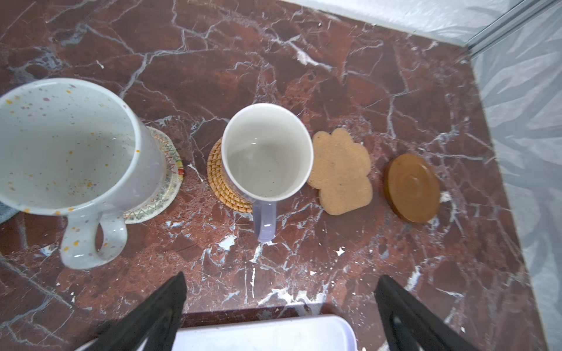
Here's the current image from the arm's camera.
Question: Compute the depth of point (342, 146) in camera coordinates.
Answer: 31.0 cm

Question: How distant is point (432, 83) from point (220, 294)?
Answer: 52.8 cm

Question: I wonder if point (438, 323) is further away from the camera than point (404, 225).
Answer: No

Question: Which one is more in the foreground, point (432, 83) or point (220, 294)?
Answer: Point (220, 294)

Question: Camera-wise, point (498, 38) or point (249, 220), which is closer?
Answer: Point (249, 220)

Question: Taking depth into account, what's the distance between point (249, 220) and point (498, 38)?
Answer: 69.6 cm

